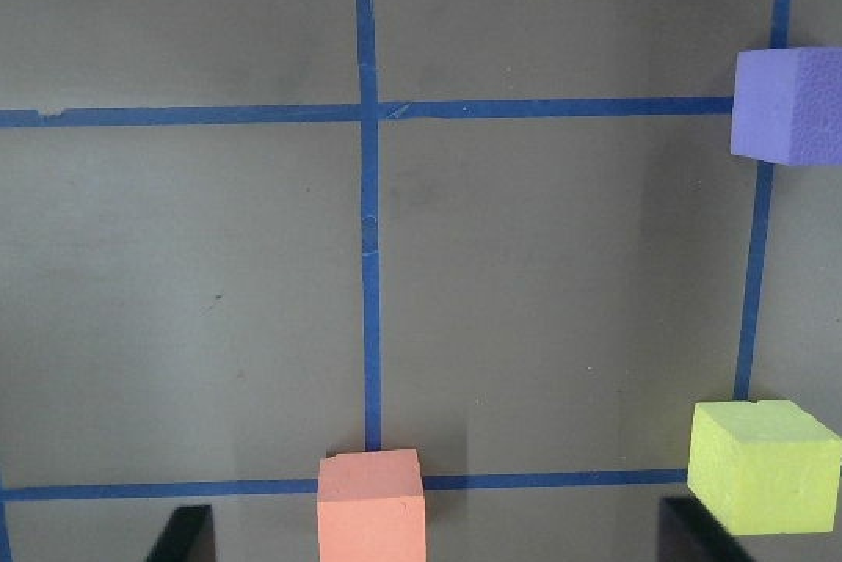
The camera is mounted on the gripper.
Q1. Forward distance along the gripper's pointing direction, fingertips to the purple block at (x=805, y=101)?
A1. Only counting the approach direction, the purple block at (x=805, y=101) is forward of the fingertip plane by 21.8 centimetres.

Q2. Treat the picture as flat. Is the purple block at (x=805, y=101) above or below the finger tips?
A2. The purple block at (x=805, y=101) appears above the finger tips in the picture.

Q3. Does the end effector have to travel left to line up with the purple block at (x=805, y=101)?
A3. nope

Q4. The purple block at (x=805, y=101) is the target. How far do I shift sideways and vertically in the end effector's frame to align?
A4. The sideways and vertical offset from the gripper's axis to the purple block at (x=805, y=101) is 20.1 centimetres to the right and 11.1 centimetres up.

